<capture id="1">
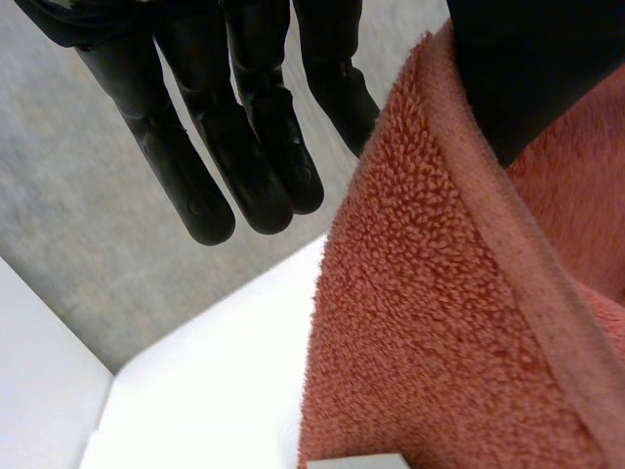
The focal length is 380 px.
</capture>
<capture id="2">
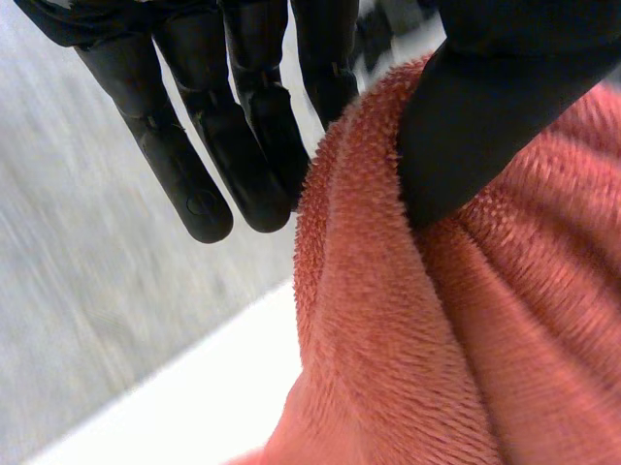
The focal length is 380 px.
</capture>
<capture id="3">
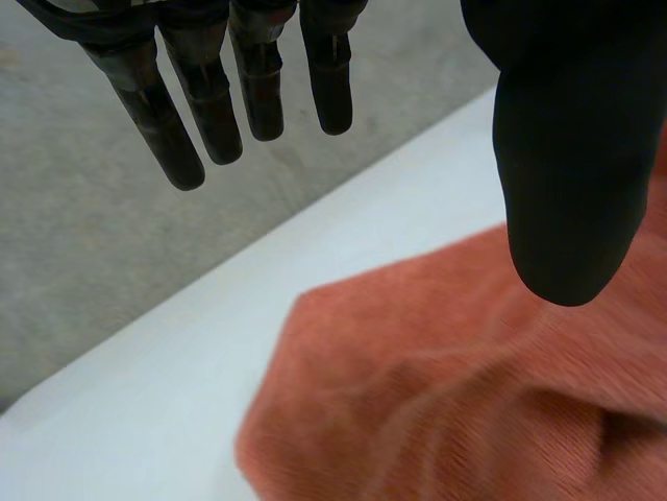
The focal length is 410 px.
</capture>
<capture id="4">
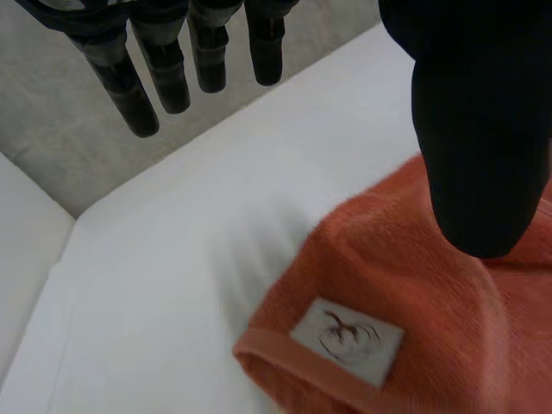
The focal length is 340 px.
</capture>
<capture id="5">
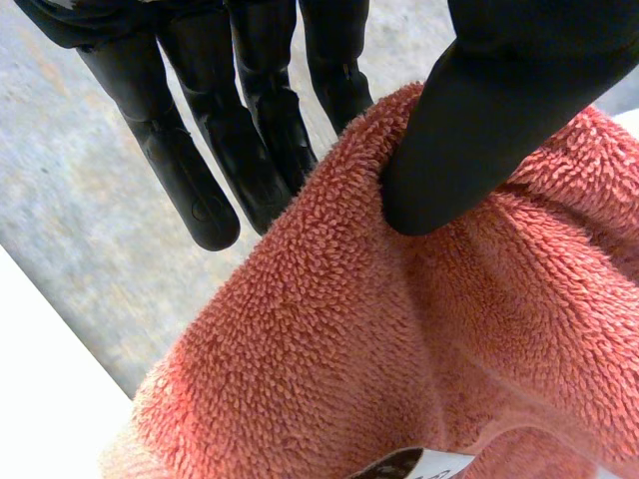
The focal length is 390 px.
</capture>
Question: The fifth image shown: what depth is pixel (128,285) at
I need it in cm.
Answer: The range from the camera to pixel (128,285) is 69.9 cm.

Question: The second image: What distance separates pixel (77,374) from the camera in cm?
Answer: In camera coordinates, pixel (77,374) has a depth of 54.8 cm.

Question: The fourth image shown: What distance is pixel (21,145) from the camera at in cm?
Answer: Relative to the camera, pixel (21,145) sits at a depth of 56.4 cm.

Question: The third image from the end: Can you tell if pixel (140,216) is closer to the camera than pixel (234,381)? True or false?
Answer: false

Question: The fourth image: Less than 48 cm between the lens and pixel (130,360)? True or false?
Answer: true

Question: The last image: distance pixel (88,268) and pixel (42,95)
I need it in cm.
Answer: The real-world distance between pixel (88,268) and pixel (42,95) is approximately 29.0 cm.

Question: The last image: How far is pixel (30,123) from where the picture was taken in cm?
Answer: The camera sees pixel (30,123) at a depth of 62.3 cm.

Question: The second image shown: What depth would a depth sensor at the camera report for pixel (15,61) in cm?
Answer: Measured from the camera, pixel (15,61) is 53.7 cm away.

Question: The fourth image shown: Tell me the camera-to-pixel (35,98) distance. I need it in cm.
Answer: Pixel (35,98) appears at a camera distance of 54.1 cm.

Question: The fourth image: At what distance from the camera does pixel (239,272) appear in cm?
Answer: The camera sees pixel (239,272) at a depth of 28.8 cm.

